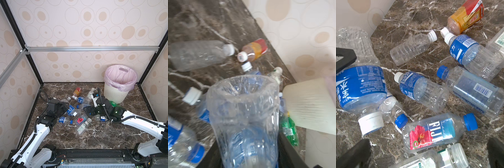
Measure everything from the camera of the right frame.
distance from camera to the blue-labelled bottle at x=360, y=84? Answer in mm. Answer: 168 millimeters
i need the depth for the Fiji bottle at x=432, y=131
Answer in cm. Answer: 25.0 centimeters
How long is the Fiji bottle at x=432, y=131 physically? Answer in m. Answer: 0.159 meters
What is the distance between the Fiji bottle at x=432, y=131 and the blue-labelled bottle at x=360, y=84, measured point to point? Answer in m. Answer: 0.162 meters
